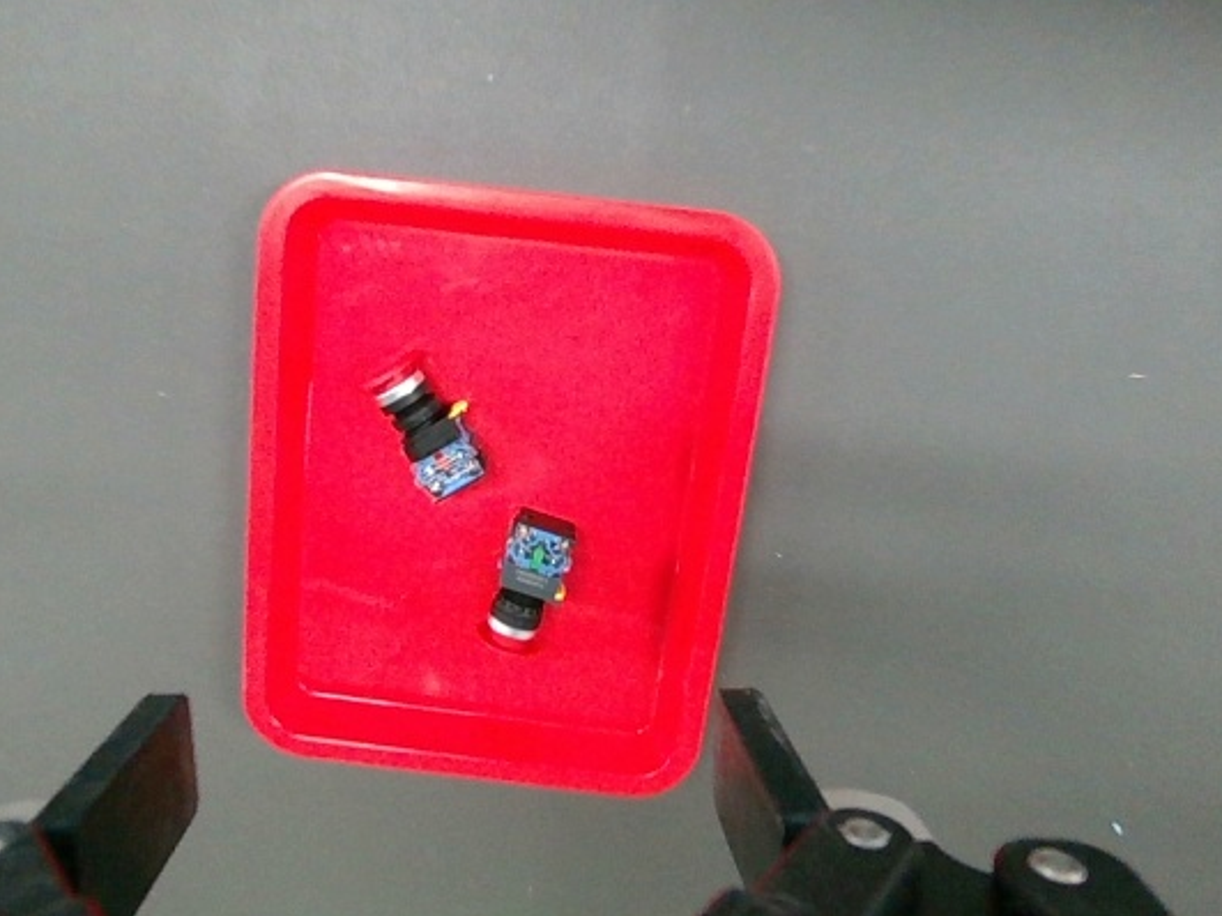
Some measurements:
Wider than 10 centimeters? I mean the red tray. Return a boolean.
True
